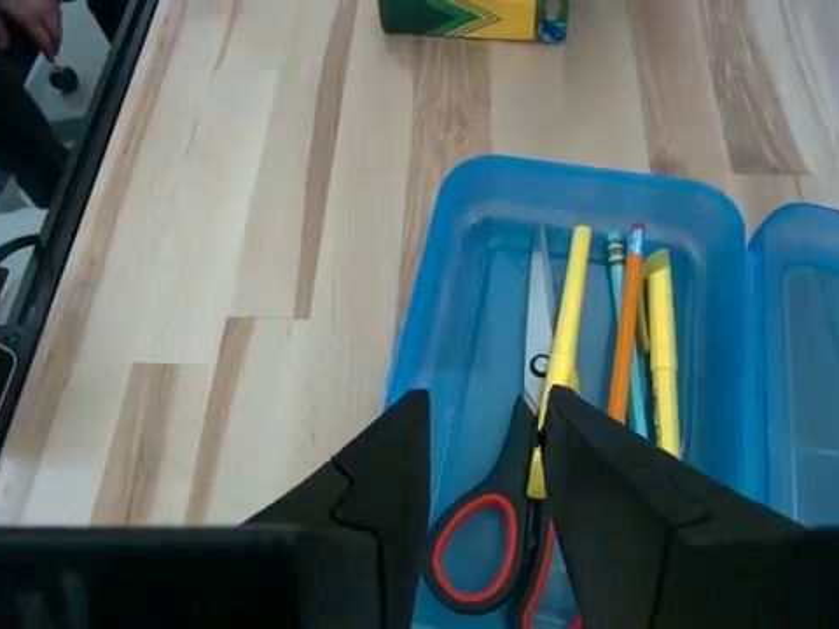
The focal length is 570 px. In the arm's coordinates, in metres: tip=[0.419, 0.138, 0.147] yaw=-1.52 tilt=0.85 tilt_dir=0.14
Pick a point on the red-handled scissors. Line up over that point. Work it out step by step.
Red-handled scissors: at (499, 495)
Spot straight below the gripper: (493, 523)
Offset right in the picture ≈ 0.003 m
Offset up in the picture ≈ 0.010 m
Picture right, in the arm's axes = (cos(yaw), sin(yaw)) = (cos(-1.52), sin(-1.52)) = (0.051, -0.999)
Picture up, in the arm's axes = (-sin(yaw), cos(yaw)) = (0.999, 0.051)
Move = offset right · picture right + offset up · picture up = 0.003 · (0.051, -0.999) + 0.010 · (0.999, 0.051) = (0.010, -0.002) m
Goal = tip + move = (0.419, 0.138) + (0.010, -0.002) = (0.429, 0.136) m
Distance to move = √(0.010² + (-0.002)²) = 0.010 m
Lined up before the move (within 0.02 m)? 0.010 < 0.02, so yes
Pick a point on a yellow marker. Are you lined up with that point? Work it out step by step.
Yellow marker: at (563, 343)
Spot straight below the gripper: (493, 523)
Offset right in the picture ≈ 0.035 m
Offset up in the picture ≈ 0.075 m
Picture right, in the arm's axes = (cos(yaw), sin(yaw)) = (cos(-1.52), sin(-1.52)) = (0.051, -0.999)
Picture up, in the arm's axes = (-sin(yaw), cos(yaw)) = (0.999, 0.051)
Move = offset right · picture right + offset up · picture up = 0.035 · (0.051, -0.999) + 0.075 · (0.999, 0.051) = (0.077, -0.031) m
Goal = tip + move = (0.419, 0.138) + (0.077, -0.031) = (0.496, 0.107) m
Distance to move = √(0.077² + (-0.031)²) = 0.083 m
Lined up (within 0.02 m)? 0.083 ≥ 0.02, so no
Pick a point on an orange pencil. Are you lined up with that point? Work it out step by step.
Orange pencil: at (633, 261)
Spot straight below the gripper: (493, 523)
Offset right in the picture ≈ 0.073 m
Offset up in the picture ≈ 0.118 m
Picture right, in the arm's axes = (cos(yaw), sin(yaw)) = (cos(-1.52), sin(-1.52)) = (0.051, -0.999)
Picture up, in the arm's axes = (-sin(yaw), cos(yaw)) = (0.999, 0.051)
Move = offset right · picture right + offset up · picture up = 0.073 · (0.051, -0.999) + 0.118 · (0.999, 0.051) = (0.122, -0.067) m
Goal = tip + move = (0.419, 0.138) + (0.122, -0.067) = (0.541, 0.071) m
Distance to move = √(0.122² + (-0.067)²) = 0.139 m
Lined up (within 0.02 m)? 0.139 ≥ 0.02, so no
